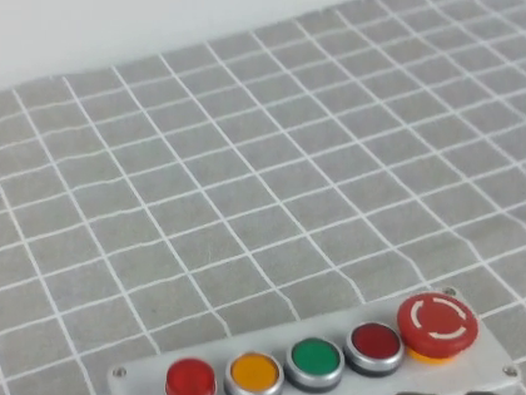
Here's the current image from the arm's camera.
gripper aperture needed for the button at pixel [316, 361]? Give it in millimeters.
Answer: Looks like 28 mm.
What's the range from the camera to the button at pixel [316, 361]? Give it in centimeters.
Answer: 38.1 cm from the camera.
